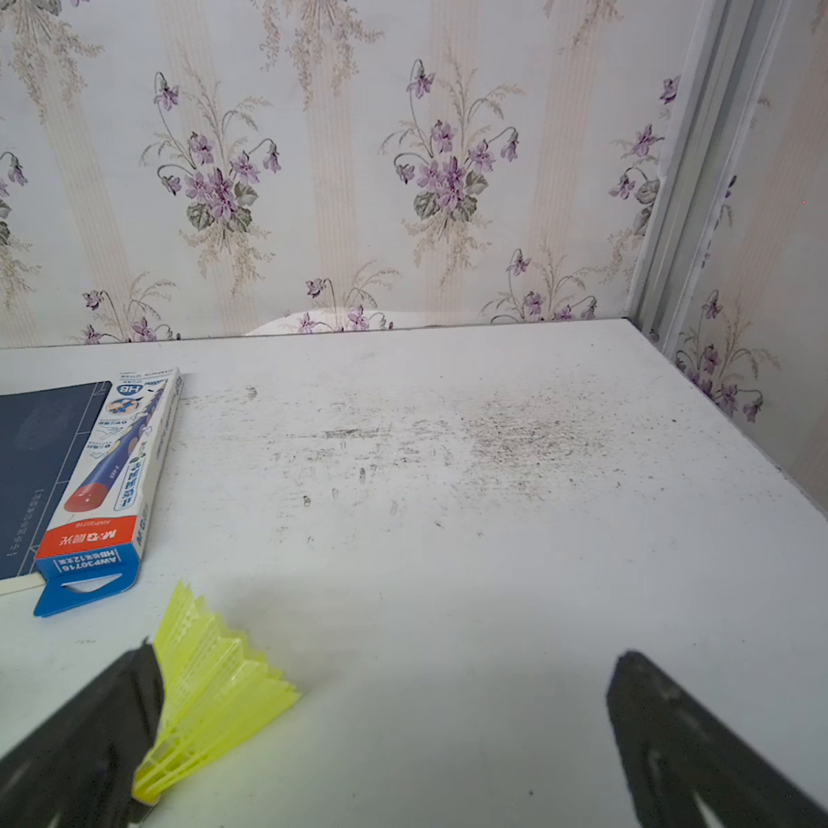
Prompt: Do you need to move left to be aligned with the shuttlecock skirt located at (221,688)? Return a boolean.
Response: True

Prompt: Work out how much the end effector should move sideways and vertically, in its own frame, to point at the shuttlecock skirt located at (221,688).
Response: 5.8 cm to the left, 8.3 cm down.

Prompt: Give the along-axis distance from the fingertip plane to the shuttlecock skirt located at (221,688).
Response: 5.4 cm.

